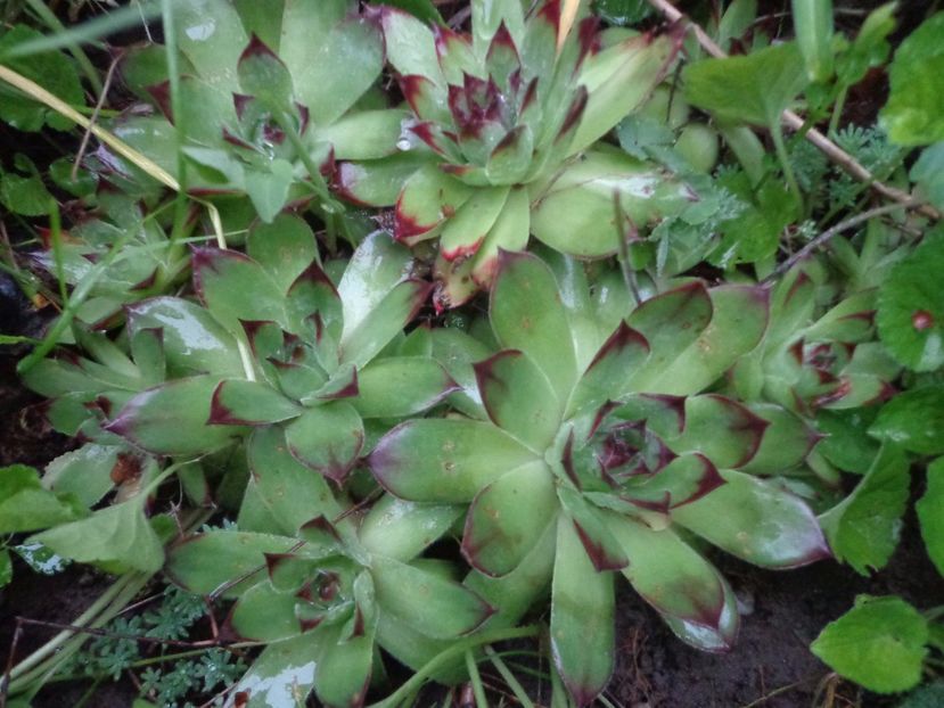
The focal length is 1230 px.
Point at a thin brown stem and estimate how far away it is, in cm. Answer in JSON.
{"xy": [832, 233], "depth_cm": 30.3}
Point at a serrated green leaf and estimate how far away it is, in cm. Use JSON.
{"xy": [109, 538], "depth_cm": 28.2}
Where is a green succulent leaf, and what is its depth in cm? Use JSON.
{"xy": [445, 460], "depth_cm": 28.0}
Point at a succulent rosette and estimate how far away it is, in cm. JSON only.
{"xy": [284, 351], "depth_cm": 28.9}
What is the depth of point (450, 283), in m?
0.296
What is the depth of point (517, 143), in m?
0.282
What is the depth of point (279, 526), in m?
0.298
